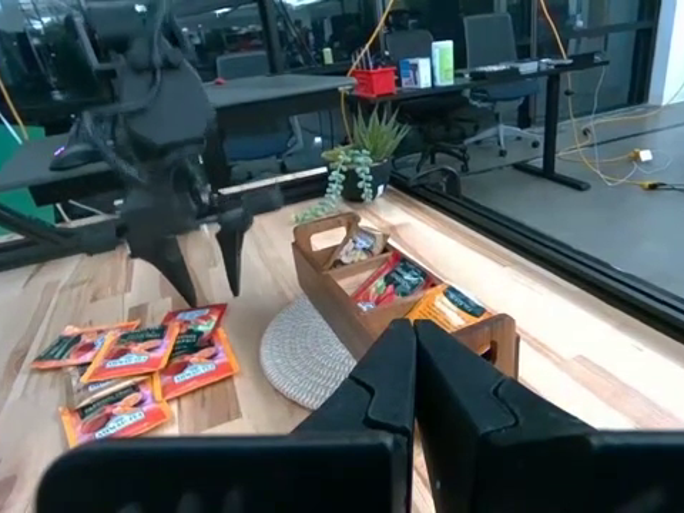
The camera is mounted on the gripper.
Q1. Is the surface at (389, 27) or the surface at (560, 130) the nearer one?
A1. The surface at (389, 27).

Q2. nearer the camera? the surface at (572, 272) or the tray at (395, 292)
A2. The tray at (395, 292).

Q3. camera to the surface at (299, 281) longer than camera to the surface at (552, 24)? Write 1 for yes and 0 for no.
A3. 0

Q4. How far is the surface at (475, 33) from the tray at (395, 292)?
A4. Around 358 cm.

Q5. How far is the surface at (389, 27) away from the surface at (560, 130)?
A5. Around 182 cm.

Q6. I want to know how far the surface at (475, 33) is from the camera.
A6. Around 338 cm.

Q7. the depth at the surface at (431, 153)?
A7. Around 361 cm.

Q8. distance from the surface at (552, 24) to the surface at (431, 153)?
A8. Around 210 cm.

